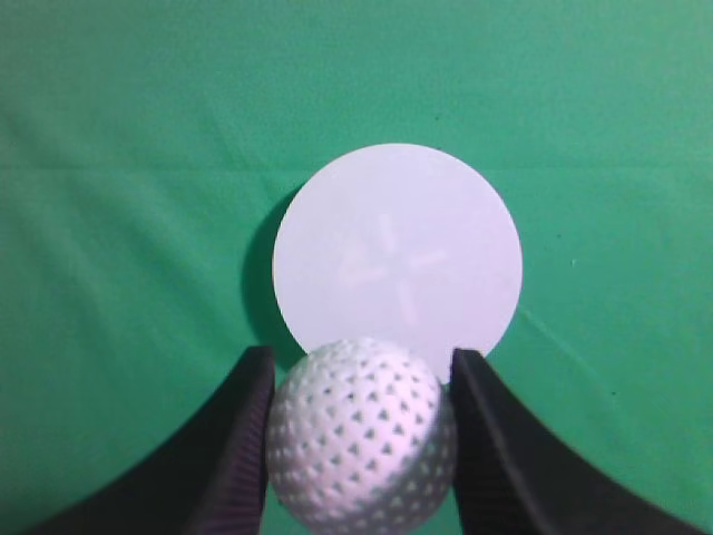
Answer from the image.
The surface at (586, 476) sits 74 mm from the camera.
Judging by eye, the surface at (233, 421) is 86 mm from the camera.
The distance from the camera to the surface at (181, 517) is 61 mm.
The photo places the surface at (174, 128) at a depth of 296 mm.
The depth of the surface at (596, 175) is 259 mm.
